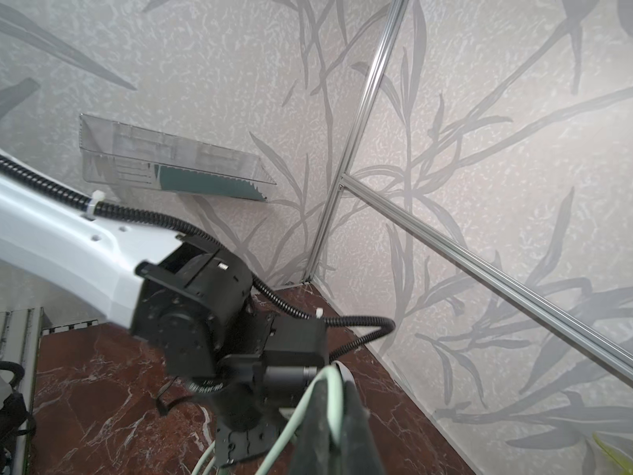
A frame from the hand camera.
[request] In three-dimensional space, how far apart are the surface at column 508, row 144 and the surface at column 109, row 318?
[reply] 0.708 m.
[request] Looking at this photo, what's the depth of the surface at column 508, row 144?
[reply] 0.555 m.
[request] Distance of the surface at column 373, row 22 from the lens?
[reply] 0.731 m.
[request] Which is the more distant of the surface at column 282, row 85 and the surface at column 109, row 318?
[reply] The surface at column 282, row 85.
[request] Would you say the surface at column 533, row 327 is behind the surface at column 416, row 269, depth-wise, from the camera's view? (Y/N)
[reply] N.
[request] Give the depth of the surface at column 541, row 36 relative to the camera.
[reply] 0.505 m.
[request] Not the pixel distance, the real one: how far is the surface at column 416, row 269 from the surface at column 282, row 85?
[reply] 0.574 m.
